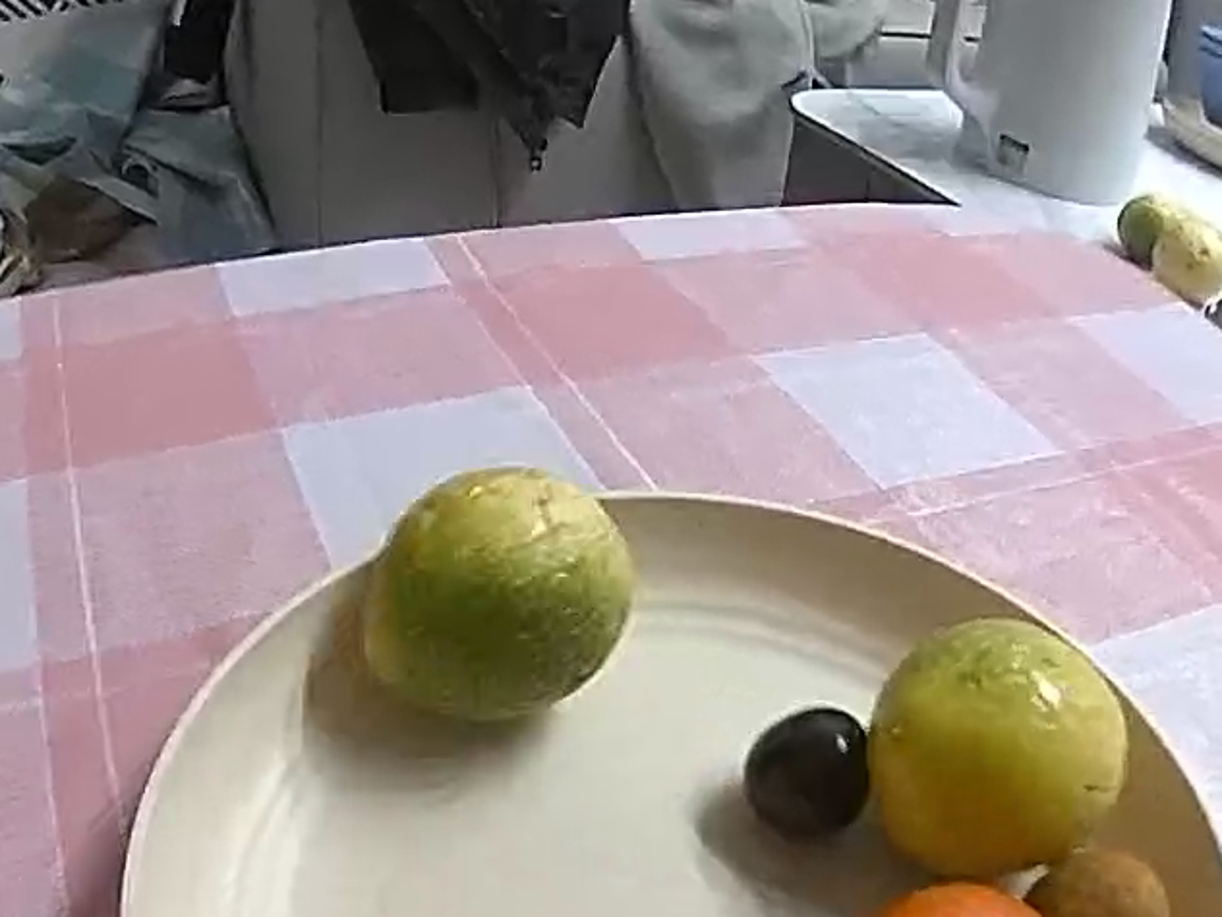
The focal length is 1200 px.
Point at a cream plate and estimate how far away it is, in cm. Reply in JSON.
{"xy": [615, 892], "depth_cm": 24.3}
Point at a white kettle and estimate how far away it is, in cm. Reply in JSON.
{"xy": [1070, 41], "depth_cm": 78.4}
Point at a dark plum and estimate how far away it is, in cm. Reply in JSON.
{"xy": [809, 770], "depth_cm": 24.3}
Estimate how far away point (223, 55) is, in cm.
155.6
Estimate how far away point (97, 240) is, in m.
1.496
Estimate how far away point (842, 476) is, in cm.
36.1
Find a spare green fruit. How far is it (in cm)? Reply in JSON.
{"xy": [1176, 244], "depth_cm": 71.8}
